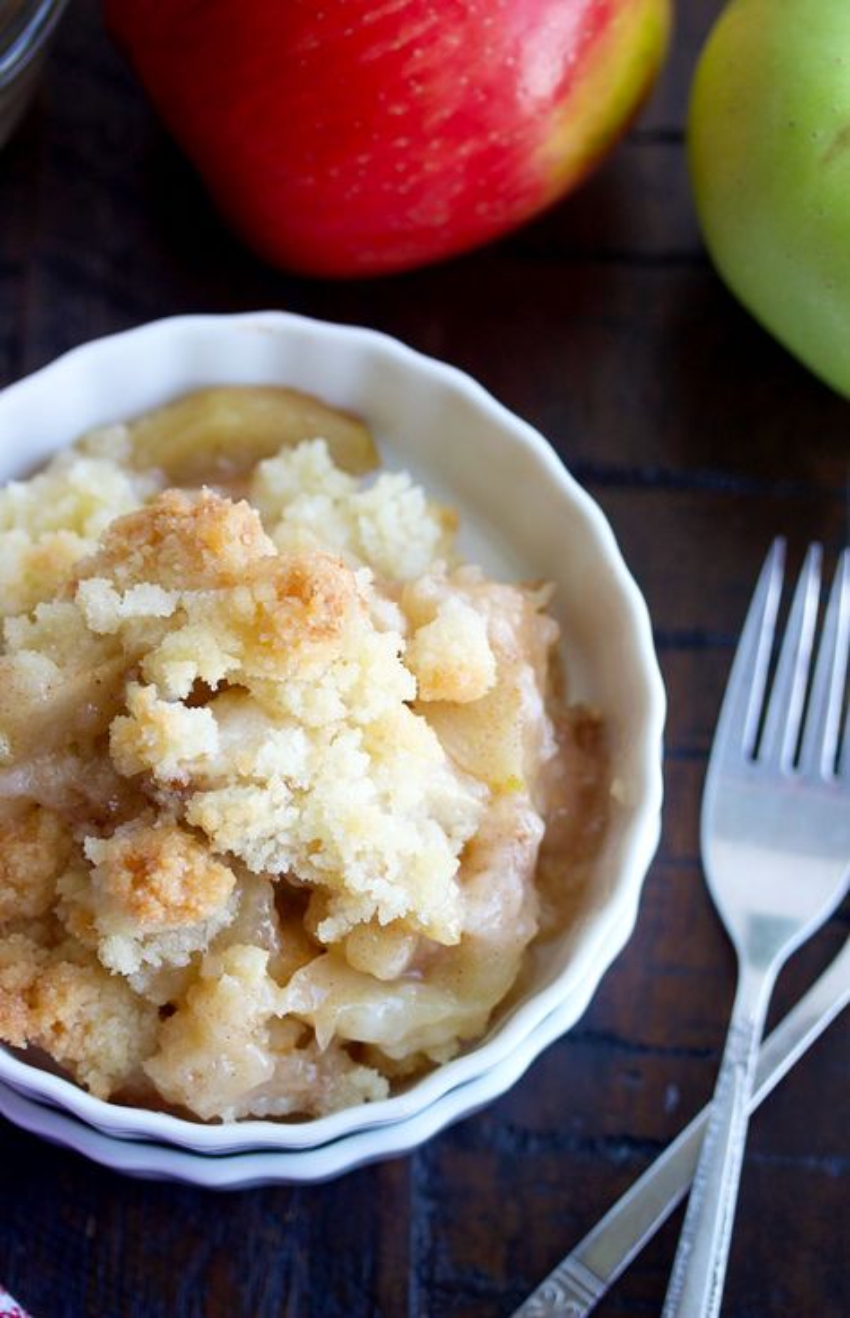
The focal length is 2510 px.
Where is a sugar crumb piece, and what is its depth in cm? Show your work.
Location: (452, 655)
Edge pixels: (451, 700), (452, 596)
Span in pixels = √((452 - 451)² + (700 - 596)²) = 104 px
Real span ≈ 1.3 cm
Depth = focal length · real span / span in pixels = 2510 · 1.3 / 104 = 31.4 cm
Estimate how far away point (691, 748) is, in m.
0.376
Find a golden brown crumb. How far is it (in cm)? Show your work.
Location: (182, 542)
Edge pixels: (79, 565), (264, 531)
Span in pixels = √((264 - 79)² + (565 - 531)²) = 188 px
Real span ≈ 2.3 cm
Depth = focal length · real span / span in pixels = 2510 · 2.3 / 188 = 30.7 cm
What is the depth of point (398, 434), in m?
0.369
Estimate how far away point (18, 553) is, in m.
0.330
